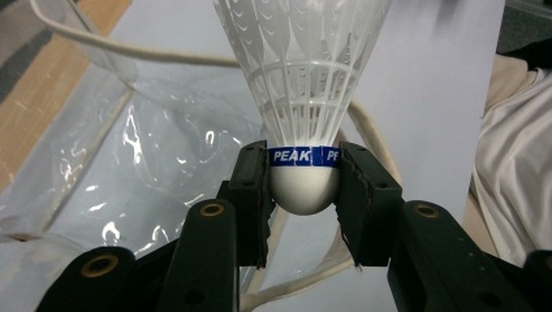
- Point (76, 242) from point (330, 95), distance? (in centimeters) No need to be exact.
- Around 34 cm
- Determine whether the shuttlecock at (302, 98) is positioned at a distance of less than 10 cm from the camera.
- Yes
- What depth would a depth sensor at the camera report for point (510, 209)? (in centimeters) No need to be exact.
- Around 35 cm
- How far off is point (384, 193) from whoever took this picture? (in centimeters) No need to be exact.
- Around 7 cm
